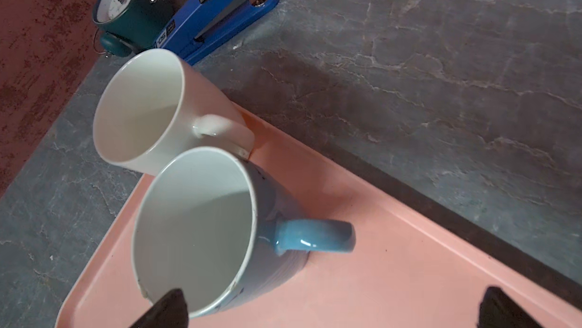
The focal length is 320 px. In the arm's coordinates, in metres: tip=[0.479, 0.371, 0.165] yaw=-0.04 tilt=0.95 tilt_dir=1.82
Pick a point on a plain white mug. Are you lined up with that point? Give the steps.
Plain white mug: at (147, 108)
Going straight down, the gripper lands at: (403, 294)
Offset right in the image ≈ -0.179 m
Offset up in the image ≈ 0.130 m
Image right, in the arm's axes = (cos(yaw), sin(yaw)) = (cos(-0.04), sin(-0.04)) = (0.999, -0.040)
Image up, in the arm's axes = (-sin(yaw), cos(yaw)) = (0.040, 0.999)
Move = offset right * image right + offset up * image up = -0.179 * (0.999, -0.040) + 0.130 * (0.040, 0.999) = (-0.174, 0.137) m
New position = tip + move = (0.479, 0.371) + (-0.174, 0.137) = (0.305, 0.508) m
Length of the move = sqrt((-0.174)^2 + 0.137^2) = 0.221 m
Lined up (within 0.02 m)? 0.221 >= 0.02, so no
